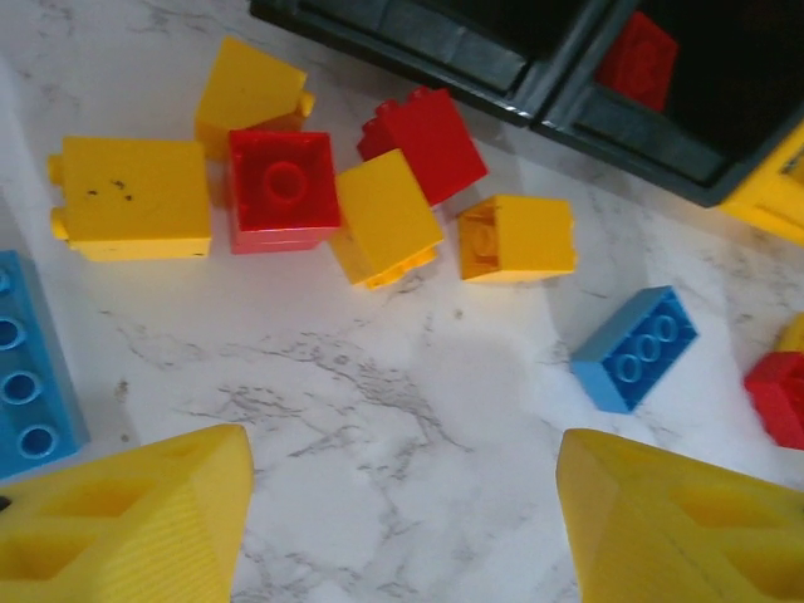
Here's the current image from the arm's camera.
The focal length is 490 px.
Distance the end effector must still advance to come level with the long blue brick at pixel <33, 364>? It's 4.4 cm.
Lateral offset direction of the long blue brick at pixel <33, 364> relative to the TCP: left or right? The answer is left.
